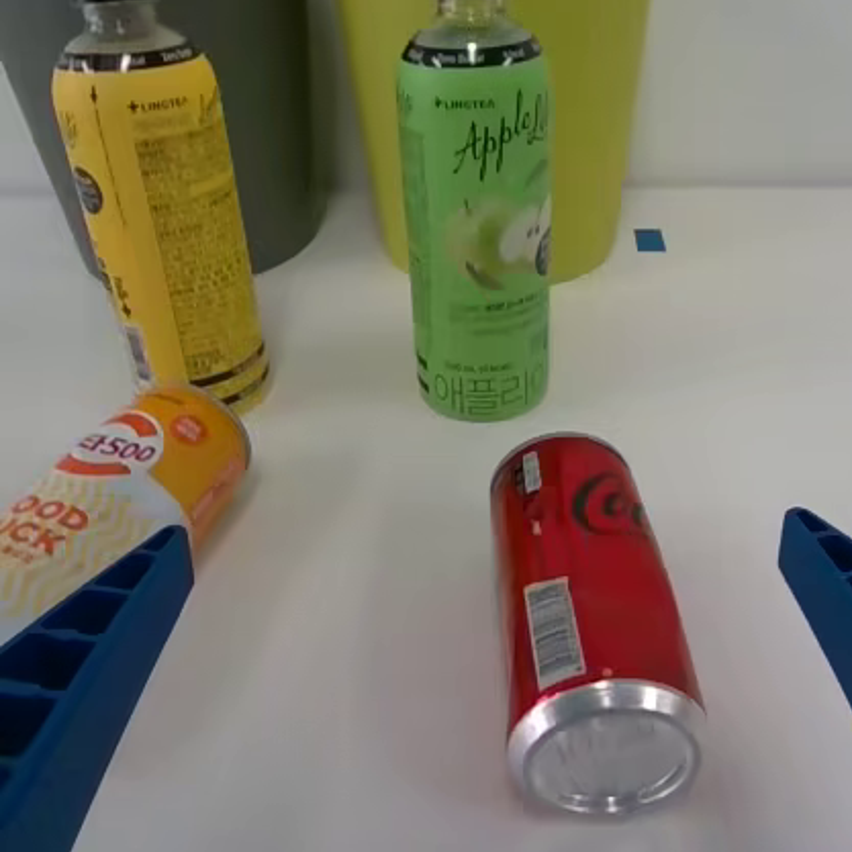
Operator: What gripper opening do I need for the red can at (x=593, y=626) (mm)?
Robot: 47 mm
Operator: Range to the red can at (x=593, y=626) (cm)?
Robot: 20.1 cm
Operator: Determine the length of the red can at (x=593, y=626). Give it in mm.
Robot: 108 mm
